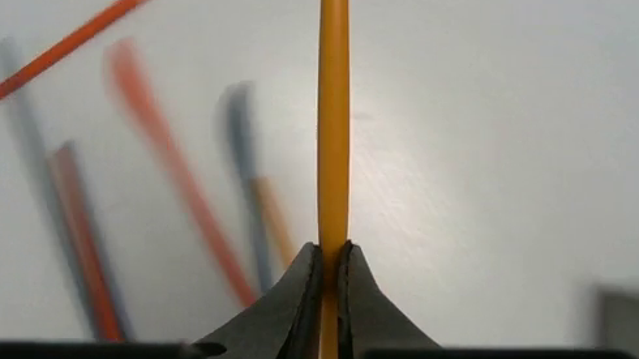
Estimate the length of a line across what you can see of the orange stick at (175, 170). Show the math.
Physical span ≈ 16.2 cm
Edges: (114, 47), (236, 294)
Span in the image = √((236 - 114)² + (294 - 47)²) = 275 px
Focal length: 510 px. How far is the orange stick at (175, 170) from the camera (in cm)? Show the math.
Distance from the camera = focal length × physical span / span in the image = 510 × 16.2 / 275 = 30.0 cm
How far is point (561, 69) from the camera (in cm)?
33.1
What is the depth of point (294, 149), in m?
0.309
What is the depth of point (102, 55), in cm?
29.7
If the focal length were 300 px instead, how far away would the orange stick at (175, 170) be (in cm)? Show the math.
Distance from the camera = focal length × physical span / span in the image = 300 × 16.2 / 275 = 17.7 cm
